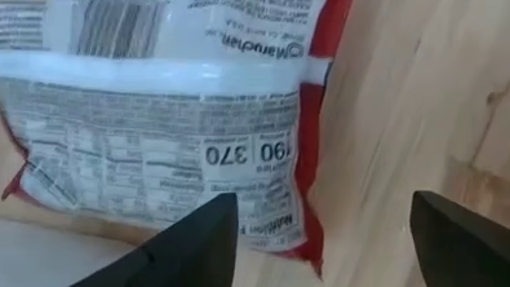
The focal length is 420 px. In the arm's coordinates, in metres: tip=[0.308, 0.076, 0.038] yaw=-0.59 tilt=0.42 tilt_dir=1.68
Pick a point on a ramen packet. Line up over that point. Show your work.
Ramen packet: pixel (156, 83)
Where the gripper would land: (357, 186)
Offset right in the picture ≈ -0.051 m
Offset up in the picture ≈ 0.035 m
Picture right, in the arm's axes = (cos(yaw), sin(yaw)) = (cos(-0.59), sin(-0.59)) = (0.831, -0.556)
Picture up, in the arm's axes = (-sin(yaw), cos(yaw)) = (0.556, 0.831)
Move = offset right × picture right + offset up × picture up = -0.051 × (0.831, -0.556) + 0.035 × (0.556, 0.831) = (-0.023, 0.057) m
New position = tip + move = (0.308, 0.076) + (-0.023, 0.057) = (0.285, 0.133) m
Distance to move = √((-0.023)² + 0.057²) = 0.061 m
Lined up to begin with (within 0.02 m)? 0.061 ≥ 0.02, so no
